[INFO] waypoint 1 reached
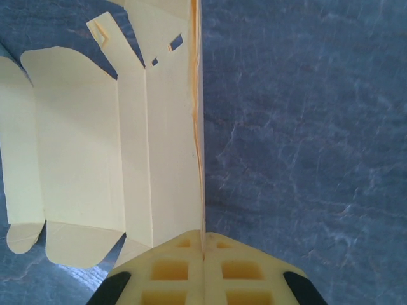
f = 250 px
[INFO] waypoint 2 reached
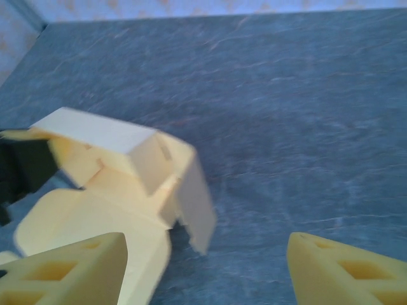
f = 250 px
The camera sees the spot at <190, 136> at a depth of 37.1 cm.
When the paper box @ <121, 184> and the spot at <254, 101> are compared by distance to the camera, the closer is the paper box @ <121, 184>.
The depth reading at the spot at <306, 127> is 32.6 cm.
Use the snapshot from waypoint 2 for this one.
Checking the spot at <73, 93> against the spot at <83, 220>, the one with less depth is the spot at <83, 220>.
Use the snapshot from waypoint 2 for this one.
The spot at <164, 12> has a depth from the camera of 54.1 cm.
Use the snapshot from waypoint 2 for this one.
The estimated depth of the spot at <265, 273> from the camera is 26.3 cm.
